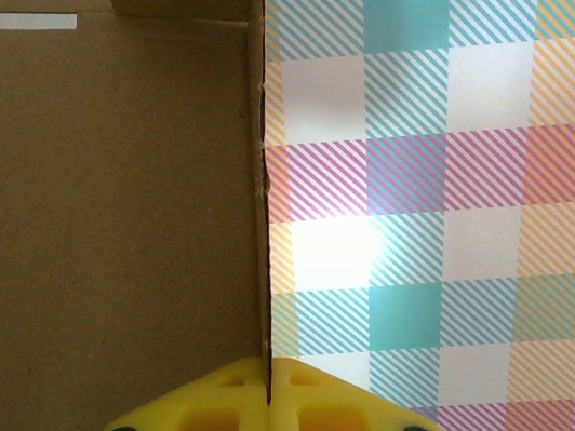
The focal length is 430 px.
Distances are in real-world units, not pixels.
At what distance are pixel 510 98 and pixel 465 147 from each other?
6.7cm

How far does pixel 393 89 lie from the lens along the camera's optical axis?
46.1 cm

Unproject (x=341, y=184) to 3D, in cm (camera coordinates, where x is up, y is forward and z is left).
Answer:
(3.5, 48.3, -6.0)

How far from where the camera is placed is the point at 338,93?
18.07 inches

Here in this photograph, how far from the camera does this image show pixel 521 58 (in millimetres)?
459

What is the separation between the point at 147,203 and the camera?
132 mm

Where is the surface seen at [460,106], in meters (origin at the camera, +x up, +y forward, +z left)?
(0.117, 0.468, -0.186)

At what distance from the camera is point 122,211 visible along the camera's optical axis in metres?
0.132

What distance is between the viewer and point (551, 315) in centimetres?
53.6

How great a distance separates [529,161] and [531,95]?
71mm

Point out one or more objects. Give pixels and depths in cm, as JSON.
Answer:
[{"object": "cardboard panel", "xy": [83, 231], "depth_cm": 13.1}, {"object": "plaid wall", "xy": [440, 177], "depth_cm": 48.7}]

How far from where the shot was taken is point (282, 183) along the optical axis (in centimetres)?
48.0

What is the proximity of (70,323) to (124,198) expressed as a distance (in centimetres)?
4.4

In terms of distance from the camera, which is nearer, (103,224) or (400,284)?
(103,224)

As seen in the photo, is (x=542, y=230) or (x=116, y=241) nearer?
(x=116, y=241)

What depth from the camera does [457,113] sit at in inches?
18.52

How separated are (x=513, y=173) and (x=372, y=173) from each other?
6.26 inches
